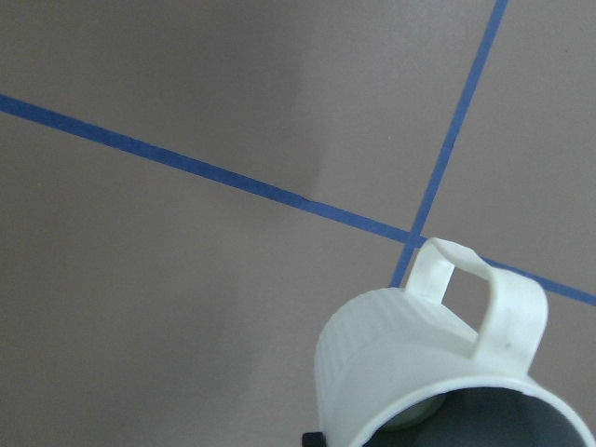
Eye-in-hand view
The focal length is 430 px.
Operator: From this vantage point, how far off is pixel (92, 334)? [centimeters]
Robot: 30.4
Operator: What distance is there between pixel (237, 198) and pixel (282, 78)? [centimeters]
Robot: 8.9
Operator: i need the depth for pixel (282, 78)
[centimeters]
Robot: 30.1
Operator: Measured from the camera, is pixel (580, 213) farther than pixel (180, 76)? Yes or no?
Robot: yes
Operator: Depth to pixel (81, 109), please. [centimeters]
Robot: 27.4
